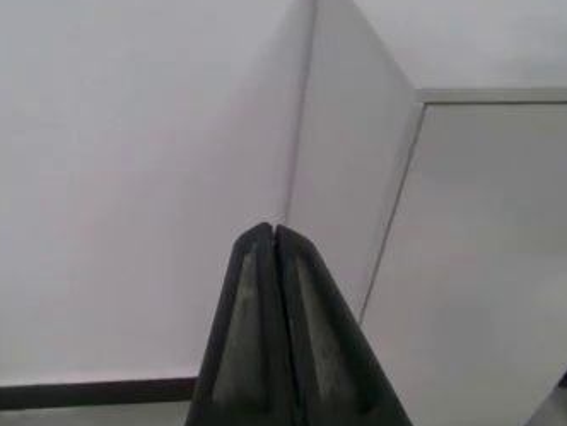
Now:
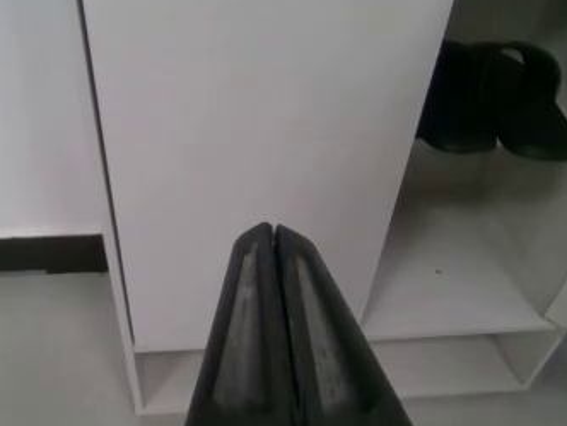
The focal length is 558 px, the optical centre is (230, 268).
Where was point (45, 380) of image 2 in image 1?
out of view
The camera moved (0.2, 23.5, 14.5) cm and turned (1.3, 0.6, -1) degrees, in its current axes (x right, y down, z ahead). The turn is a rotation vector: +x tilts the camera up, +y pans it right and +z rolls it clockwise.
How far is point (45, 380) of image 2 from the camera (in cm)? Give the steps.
In image 1: out of view, so can't triangulate
Depth ≈ 66.7 cm
